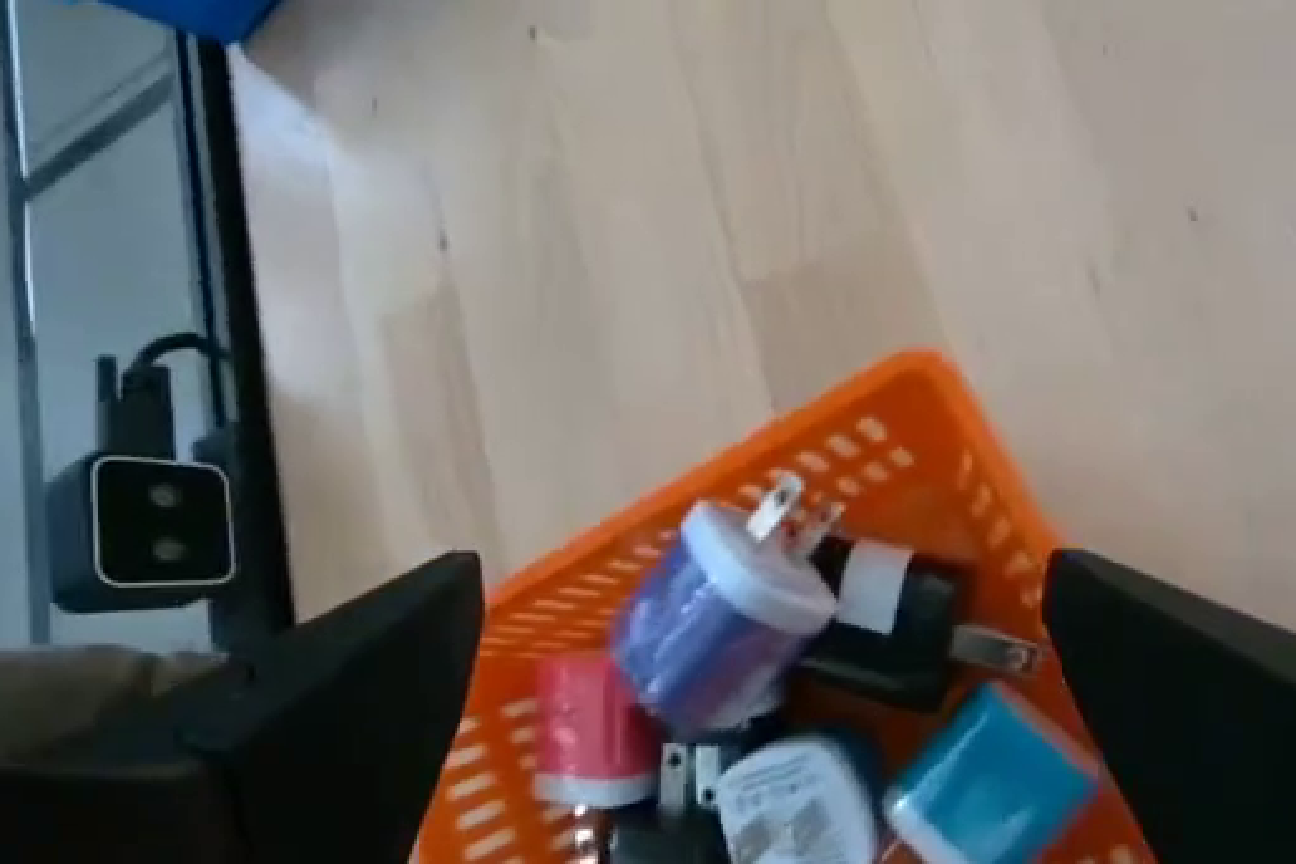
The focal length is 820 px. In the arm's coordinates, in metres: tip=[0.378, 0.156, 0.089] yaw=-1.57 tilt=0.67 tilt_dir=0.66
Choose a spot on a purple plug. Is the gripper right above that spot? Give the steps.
Purple plug: at (714, 604)
Going straight down, the gripper lands at: (886, 581)
Error right in the picture: about -0.025 m
Error up in the picture: about -0.003 m
Picture right, in the arm's axes = (cos(yaw), sin(yaw)) = (cos(-1.57), sin(-1.57)) = (0.001, -1.000)
Picture up, in the arm's axes = (-sin(yaw), cos(yaw)) = (1.000, 0.001)
Move = error right * picture right + error up * picture up = -0.025 * (0.001, -1.000) + (-0.003) * (1.000, 0.001) = (-0.003, 0.025) m
Goal = tip + move = (0.378, 0.156) + (-0.003, 0.025) = (0.375, 0.181) m
Distance to move = sqrt((-0.003)^2 + 0.025^2) = 0.025 m
Lined up (within 0.02 m)? 0.025 >= 0.02, so no
